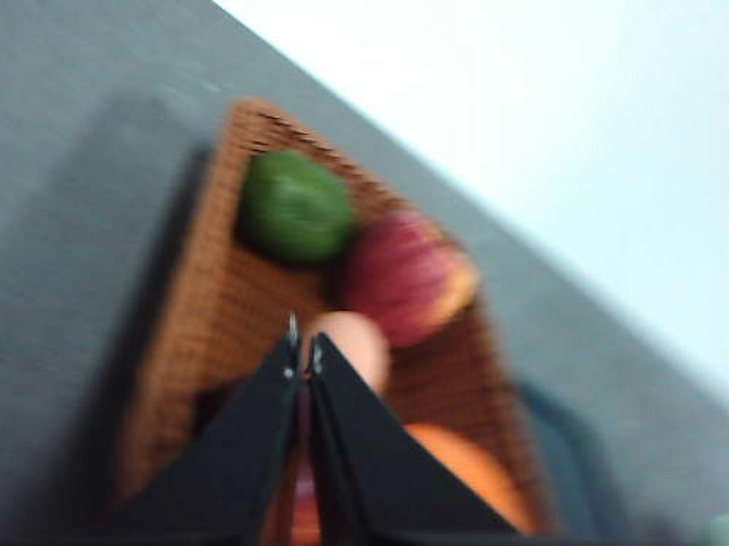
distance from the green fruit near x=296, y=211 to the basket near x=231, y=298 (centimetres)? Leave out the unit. 6.0
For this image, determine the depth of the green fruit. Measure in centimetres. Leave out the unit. 35.5
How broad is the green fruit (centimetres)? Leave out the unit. 6.1
